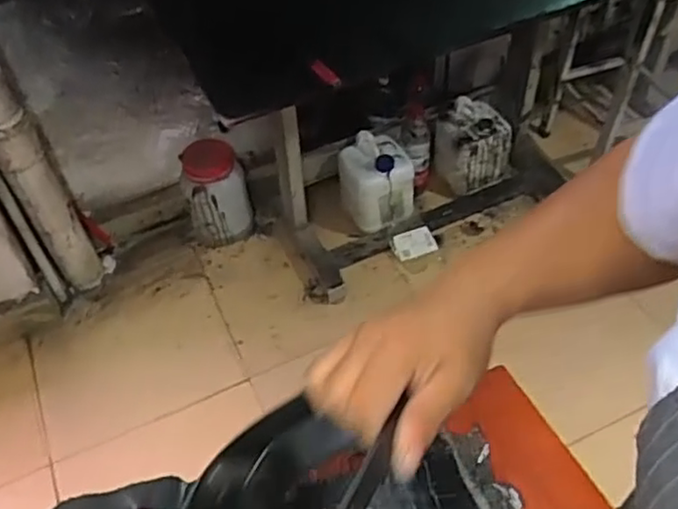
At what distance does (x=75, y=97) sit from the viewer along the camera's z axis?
1592mm

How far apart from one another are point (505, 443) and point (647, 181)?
209 millimetres

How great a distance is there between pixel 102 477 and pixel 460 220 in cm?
116.7

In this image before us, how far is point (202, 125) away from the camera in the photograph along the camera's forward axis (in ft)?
5.994

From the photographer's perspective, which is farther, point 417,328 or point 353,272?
point 353,272

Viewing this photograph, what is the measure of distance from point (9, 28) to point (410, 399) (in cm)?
138.2

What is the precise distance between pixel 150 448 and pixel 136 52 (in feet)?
3.084

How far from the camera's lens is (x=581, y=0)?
137.1 centimetres

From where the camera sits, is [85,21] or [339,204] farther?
[339,204]

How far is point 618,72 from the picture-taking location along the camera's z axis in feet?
6.578

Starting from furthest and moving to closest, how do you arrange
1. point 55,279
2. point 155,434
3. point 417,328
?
1. point 55,279
2. point 155,434
3. point 417,328

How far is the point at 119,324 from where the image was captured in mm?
1801

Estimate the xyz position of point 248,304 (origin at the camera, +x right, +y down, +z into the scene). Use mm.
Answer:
(-248, 136, 1844)

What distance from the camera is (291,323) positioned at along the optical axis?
70.61 inches

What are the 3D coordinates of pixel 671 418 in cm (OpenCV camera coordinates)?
(14.5, 7.1, 29.5)

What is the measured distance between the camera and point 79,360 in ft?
5.583

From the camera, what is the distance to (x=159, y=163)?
73.03 inches

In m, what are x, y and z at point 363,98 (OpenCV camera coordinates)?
(0.071, -0.448, 1.941)

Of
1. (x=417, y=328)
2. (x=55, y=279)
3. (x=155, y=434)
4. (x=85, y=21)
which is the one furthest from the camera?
(x=55, y=279)

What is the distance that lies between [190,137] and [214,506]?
1.529m

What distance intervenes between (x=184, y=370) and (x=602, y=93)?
1.450 m

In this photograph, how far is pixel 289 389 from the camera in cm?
170.2
